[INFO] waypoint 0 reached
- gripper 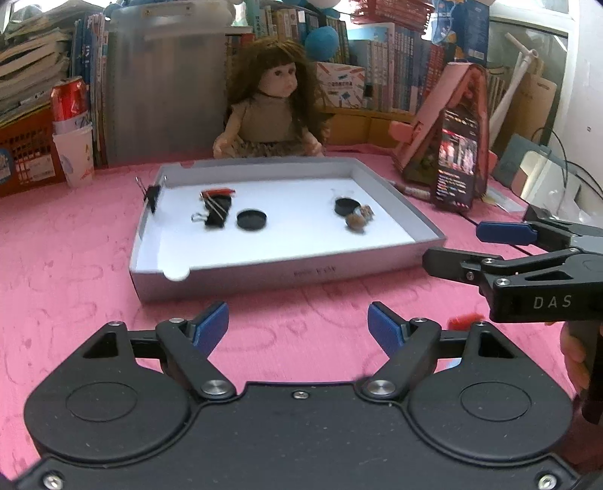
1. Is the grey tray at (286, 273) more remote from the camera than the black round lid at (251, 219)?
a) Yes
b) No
b
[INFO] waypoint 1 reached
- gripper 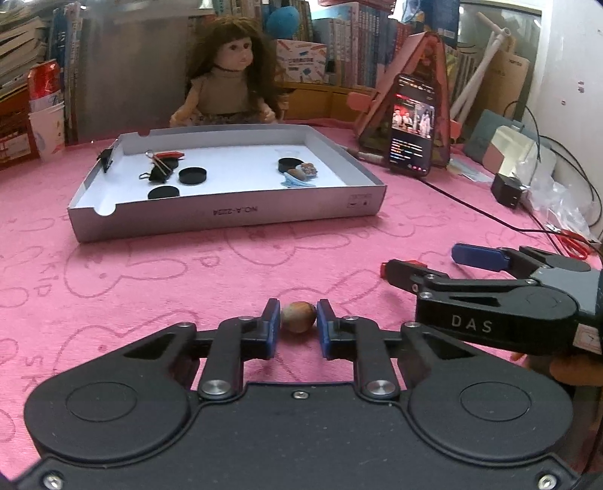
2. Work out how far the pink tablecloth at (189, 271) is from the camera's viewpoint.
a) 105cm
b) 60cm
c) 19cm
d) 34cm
c
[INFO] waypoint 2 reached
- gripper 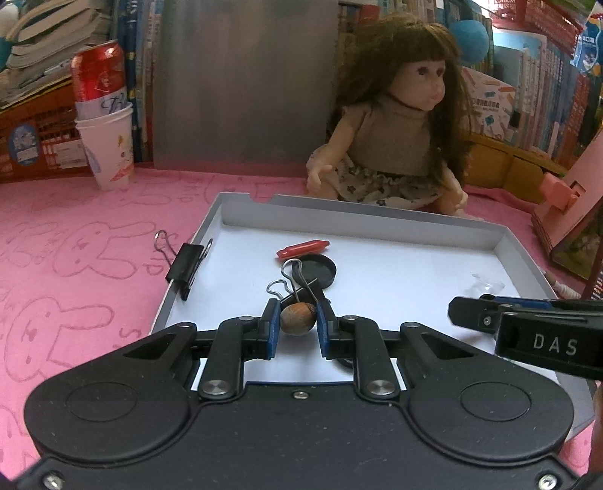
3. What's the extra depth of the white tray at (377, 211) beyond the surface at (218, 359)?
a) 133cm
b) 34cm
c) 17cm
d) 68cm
c
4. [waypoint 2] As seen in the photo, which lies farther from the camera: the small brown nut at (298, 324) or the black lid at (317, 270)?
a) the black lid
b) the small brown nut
a
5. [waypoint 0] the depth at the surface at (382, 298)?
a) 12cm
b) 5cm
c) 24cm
c
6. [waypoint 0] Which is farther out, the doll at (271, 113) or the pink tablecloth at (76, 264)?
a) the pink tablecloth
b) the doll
b
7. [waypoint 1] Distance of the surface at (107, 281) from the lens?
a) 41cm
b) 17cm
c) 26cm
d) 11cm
b
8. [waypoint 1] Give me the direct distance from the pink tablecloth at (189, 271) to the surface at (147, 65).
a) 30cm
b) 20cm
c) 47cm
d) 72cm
c
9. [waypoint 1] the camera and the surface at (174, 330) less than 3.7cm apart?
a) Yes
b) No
b
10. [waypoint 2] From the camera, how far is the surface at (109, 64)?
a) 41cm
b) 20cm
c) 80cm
b
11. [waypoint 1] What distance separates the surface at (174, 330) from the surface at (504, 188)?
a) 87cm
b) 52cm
b
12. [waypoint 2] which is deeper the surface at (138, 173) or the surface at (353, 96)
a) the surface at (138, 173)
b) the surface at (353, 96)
a
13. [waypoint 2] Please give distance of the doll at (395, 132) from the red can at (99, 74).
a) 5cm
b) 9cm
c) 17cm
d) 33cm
d
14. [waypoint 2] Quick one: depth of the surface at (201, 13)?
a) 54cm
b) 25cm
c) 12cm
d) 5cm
b
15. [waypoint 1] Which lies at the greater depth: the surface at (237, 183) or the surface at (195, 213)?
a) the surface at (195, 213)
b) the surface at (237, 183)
b
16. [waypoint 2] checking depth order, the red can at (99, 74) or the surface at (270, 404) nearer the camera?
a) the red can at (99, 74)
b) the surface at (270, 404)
b
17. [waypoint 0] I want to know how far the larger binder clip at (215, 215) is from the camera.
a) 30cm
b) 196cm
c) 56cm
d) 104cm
a
